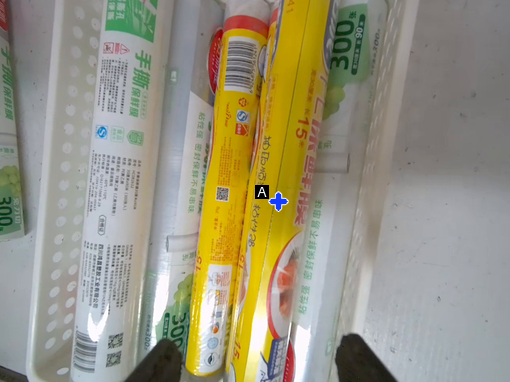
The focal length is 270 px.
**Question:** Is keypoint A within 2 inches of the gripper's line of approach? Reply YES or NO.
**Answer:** YES.

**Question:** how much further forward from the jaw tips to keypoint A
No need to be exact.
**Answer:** About 4 inches.

